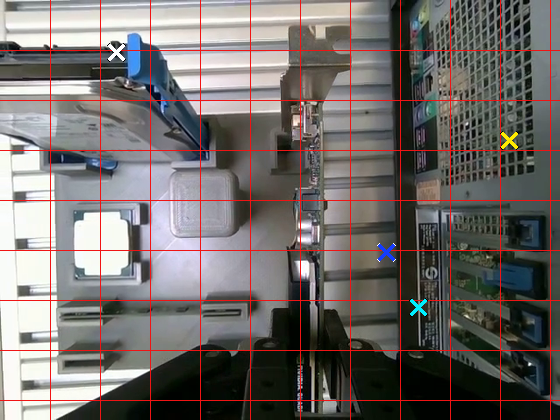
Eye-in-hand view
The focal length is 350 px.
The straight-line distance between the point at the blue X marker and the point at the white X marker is 24.1 centimeters.
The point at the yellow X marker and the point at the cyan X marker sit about 15.8 centimeters from each other.
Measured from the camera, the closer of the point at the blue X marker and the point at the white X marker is the point at the white X marker.
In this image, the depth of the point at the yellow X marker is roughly 16.4 centimeters.
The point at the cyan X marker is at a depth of 27.6 centimeters.
